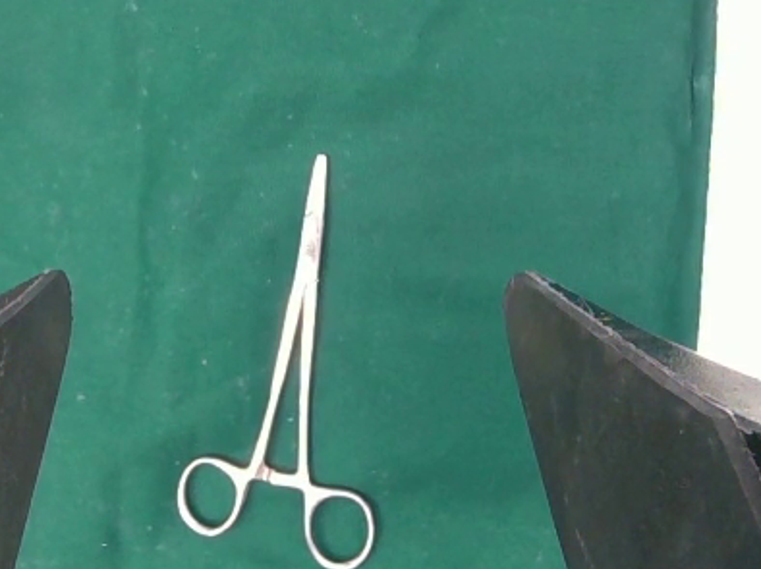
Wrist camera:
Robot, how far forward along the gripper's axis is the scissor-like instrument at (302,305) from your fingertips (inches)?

Only counting the approach direction, the scissor-like instrument at (302,305) is forward of the fingertip plane by 2.2 in.

